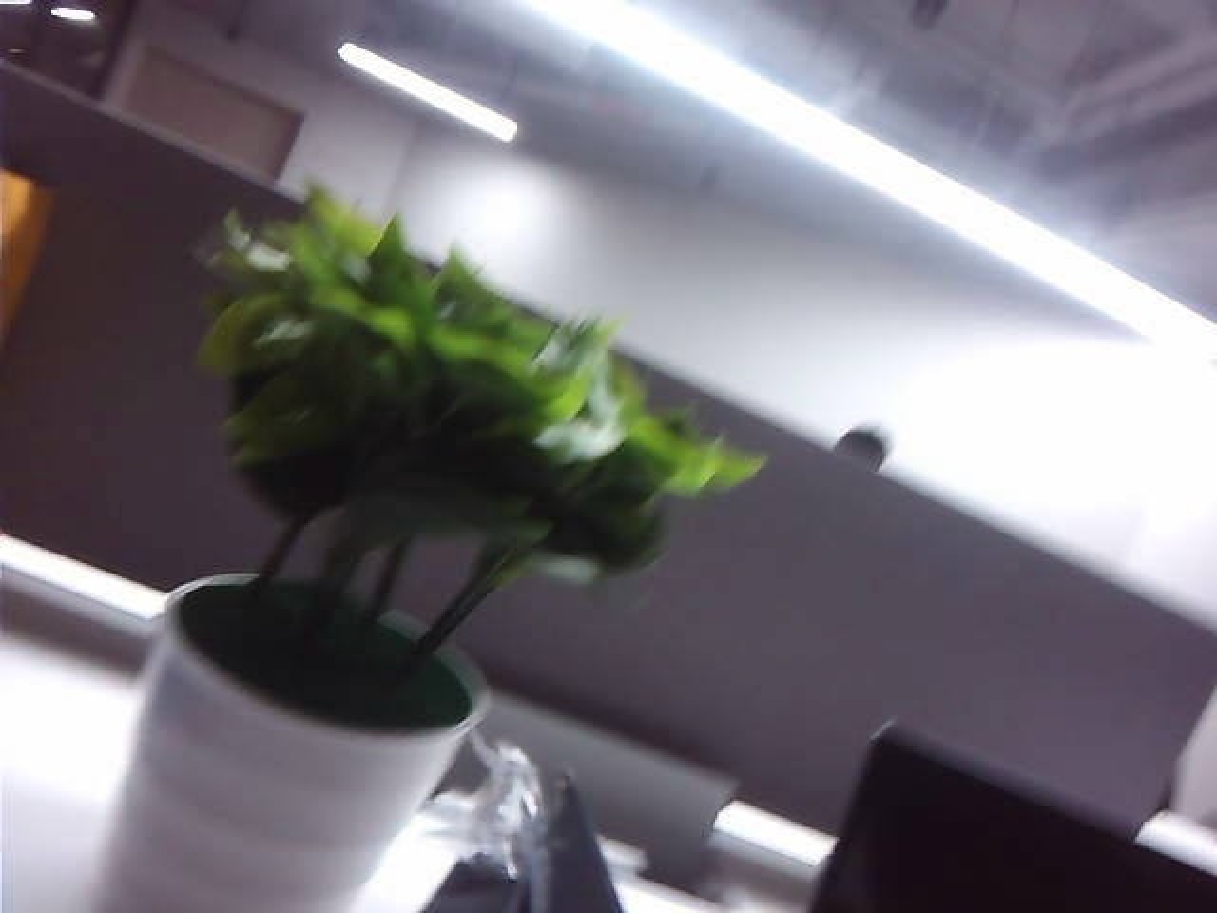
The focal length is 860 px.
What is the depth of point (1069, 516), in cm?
534.6
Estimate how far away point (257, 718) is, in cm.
35.2
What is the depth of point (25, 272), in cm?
64.3
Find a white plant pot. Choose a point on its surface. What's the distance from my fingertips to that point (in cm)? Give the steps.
Where the fingertips would meet: at (540, 804), depth ≈ 9.5 cm
White plant pot: at (259, 807), depth ≈ 36.1 cm
Forward = object depth − fingertip depth = 36.1 − 9.5 = 26.6 cm
Right of the fingertips ≈ -14.3 cm
Down from the fingertips ≈ 10.7 cm
Distance = √(forward² + right² + down²) = √(26.6² + (-14.3)² + 10.7²) = 32.0 cm
